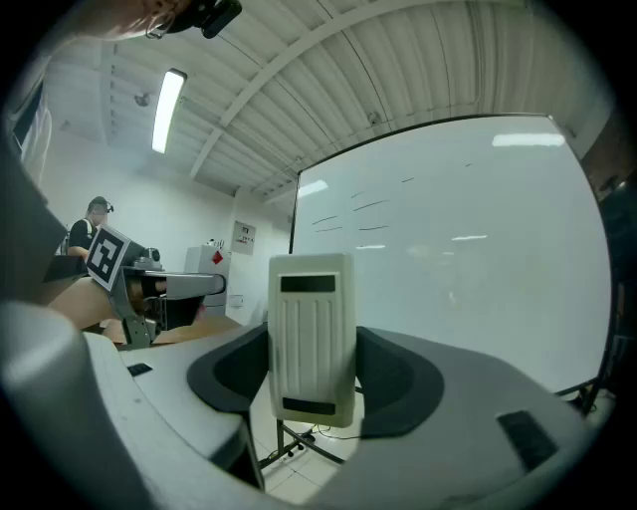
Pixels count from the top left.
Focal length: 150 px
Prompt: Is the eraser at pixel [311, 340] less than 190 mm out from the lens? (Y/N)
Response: Y

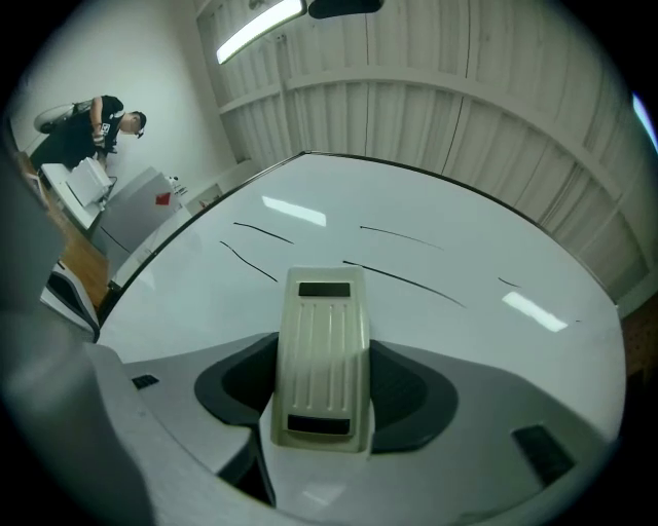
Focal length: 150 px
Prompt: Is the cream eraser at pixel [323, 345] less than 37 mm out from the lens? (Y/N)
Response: N

